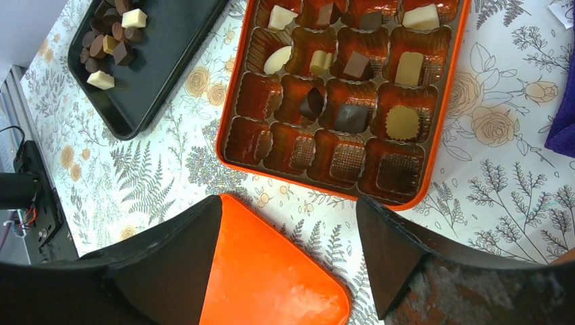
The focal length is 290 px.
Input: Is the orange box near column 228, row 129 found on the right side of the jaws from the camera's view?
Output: no
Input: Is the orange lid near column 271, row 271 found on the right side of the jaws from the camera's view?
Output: no
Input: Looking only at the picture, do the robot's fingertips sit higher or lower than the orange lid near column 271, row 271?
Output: higher
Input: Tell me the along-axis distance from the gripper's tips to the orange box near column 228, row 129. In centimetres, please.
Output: ~12 centimetres
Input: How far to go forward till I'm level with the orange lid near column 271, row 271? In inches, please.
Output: ~1 inch
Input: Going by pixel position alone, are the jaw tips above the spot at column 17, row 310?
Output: yes
